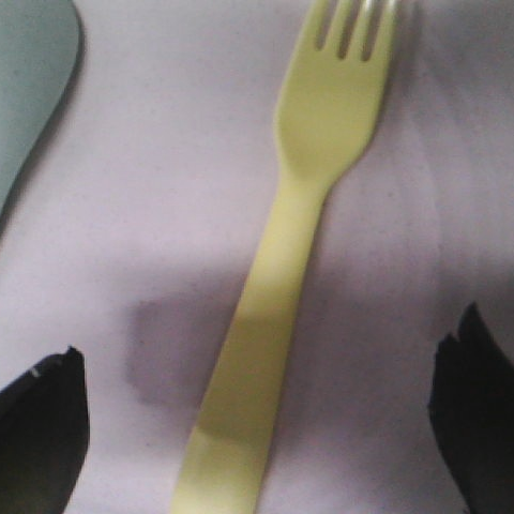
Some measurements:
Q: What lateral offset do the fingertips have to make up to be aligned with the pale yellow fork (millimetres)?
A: For the pale yellow fork: 18 mm right.
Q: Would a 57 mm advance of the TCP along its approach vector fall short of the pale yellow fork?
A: no
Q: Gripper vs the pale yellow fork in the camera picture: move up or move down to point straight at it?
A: Up, in the image.
